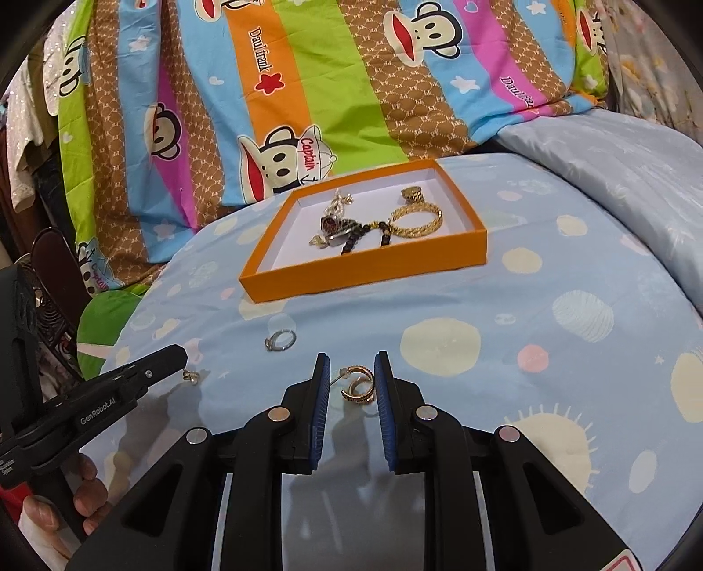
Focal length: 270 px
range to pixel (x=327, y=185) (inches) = 14.4
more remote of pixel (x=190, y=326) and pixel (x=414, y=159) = pixel (x=414, y=159)
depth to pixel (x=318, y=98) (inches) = 18.5
